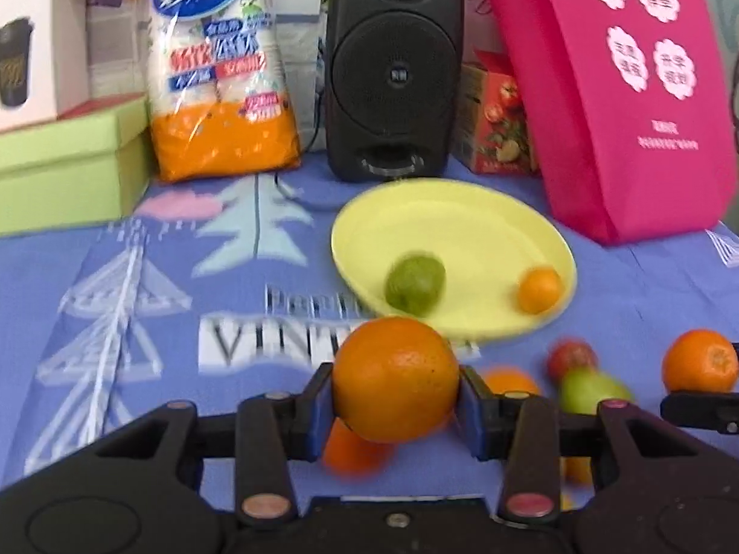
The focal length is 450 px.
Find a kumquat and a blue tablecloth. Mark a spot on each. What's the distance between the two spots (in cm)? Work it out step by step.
Kumquat: at (540, 290), depth ≈ 28.9 cm
Blue tablecloth: at (78, 350), depth ≈ 21.9 cm
Difference in the image plane ≈ 28.9 cm
Depth difference = 28.9 - 21.9 = 7.0 cm
Total distance = sqrt(difference in the image plane^2 + depth difference^2) = sqrt(28.9^2 + 7.0^2) = 29.7 cm
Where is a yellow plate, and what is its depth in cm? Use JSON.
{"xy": [476, 230], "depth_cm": 38.1}
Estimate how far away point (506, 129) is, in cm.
44.9
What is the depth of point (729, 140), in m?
0.441
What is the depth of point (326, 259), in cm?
32.8
